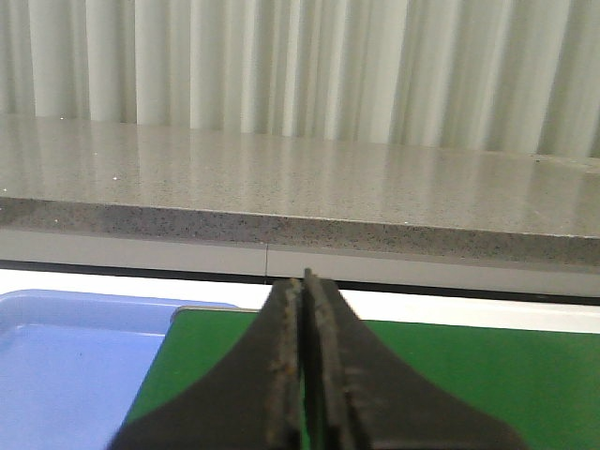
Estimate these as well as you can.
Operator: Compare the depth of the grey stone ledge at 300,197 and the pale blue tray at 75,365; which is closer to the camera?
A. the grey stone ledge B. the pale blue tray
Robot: B
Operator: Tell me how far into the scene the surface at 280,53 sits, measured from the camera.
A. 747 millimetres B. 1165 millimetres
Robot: B
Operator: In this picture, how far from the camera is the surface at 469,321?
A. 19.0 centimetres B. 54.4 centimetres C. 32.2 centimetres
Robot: B
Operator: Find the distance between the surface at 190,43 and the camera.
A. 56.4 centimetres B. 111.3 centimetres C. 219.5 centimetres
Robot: B
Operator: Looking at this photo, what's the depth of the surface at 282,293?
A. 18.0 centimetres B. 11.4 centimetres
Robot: B
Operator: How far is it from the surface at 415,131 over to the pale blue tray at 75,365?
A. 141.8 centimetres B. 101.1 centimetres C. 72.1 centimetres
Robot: B
